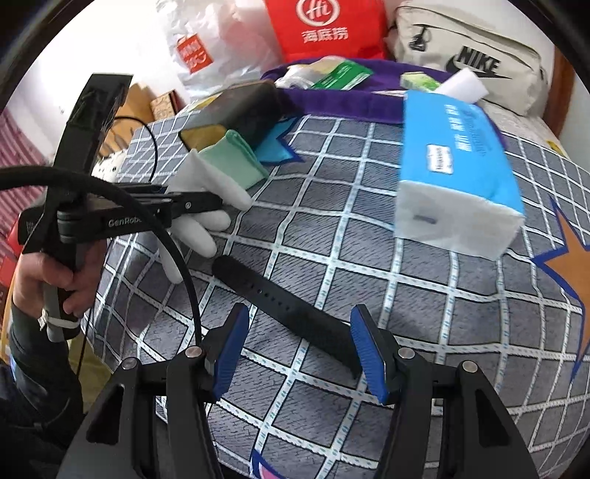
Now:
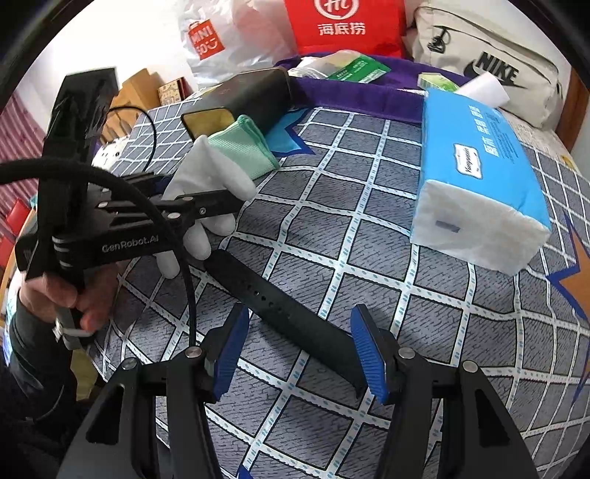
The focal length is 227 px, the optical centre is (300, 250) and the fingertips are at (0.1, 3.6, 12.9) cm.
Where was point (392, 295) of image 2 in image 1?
[381, 284]
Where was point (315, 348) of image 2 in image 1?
[314, 336]
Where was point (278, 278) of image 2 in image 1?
[277, 276]
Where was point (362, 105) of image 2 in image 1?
[347, 111]
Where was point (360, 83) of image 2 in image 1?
[343, 90]
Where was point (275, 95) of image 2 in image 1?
[265, 108]
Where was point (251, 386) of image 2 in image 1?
[259, 374]
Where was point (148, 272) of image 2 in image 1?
[158, 280]
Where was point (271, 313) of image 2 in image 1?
[273, 307]
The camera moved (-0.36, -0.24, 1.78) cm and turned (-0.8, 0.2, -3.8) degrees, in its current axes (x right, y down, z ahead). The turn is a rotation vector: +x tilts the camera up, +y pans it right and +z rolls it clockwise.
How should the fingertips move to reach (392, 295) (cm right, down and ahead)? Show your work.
Same point in image 1: (381, 284)
Lens distortion: too large to triangulate
Estimated depth ~ 12.2 cm
Right of the camera ~ 5.4 cm
Down from the camera ~ 2.6 cm
From the fingertips = (right, down, depth) - fingertips = (5.4, 2.6, 12.2) - (0.1, 3.6, 12.9) = (5.3, -1.0, -0.7) cm
If I closed now, would that point be between the fingertips? no
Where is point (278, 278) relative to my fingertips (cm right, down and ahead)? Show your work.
Same point in image 1: (277, 276)
Lens distortion: small
Corrected for the turn = (277, 276) rotated by (0.8, -0.2, 3.8) degrees = (275, 271)
Shift in y = 271 - 278 = -7 px, too small to triangulate
Estimated depth ~ 14.1 cm
Right of the camera = (x - centre x) * depth / focal length = (278 - 300) * 14.1 / 227 = -1.4 cm
Down from the camera = (y - centre y) * depth / focal length = (278 - 250) * 14.1 / 227 = 1.7 cm
From the fingertips = (right, down, depth) - fingertips = (-1.4, 1.7, 14.1) - (0.1, 3.6, 12.9) = (-1.5, -1.9, 1.2) cm
If I closed now, would that point be between the fingertips? no
